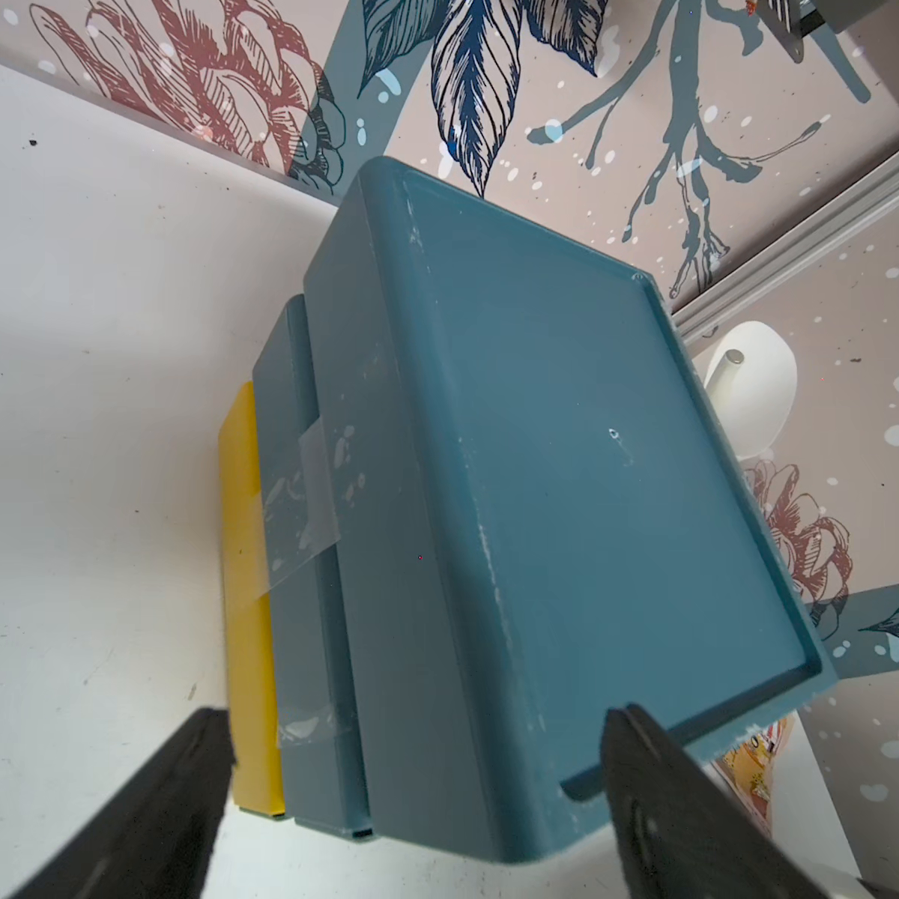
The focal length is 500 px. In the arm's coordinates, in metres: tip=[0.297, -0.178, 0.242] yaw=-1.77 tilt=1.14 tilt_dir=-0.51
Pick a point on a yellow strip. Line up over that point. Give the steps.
Yellow strip: at (246, 566)
Going straight down, the gripper lands at: (174, 765)
Offset right in the image ≈ 0.003 m
Offset up in the image ≈ 0.081 m
Image right, in the arm's axes = (cos(yaw), sin(yaw)) = (cos(-1.77), sin(-1.77)) = (-0.198, -0.980)
Image up, in the arm's axes = (-sin(yaw), cos(yaw)) = (0.980, -0.198)
Move = offset right · image right + offset up · image up = 0.003 · (-0.198, -0.980) + 0.081 · (0.980, -0.198) = (0.079, -0.019) m
Goal = tip + move = (0.297, -0.178) + (0.079, -0.019) = (0.376, -0.197) m
Length of the move = √(0.079² + (-0.019)²) = 0.081 m
Lined up before the move (within 0.02 m)? 0.081 ≥ 0.02, so no
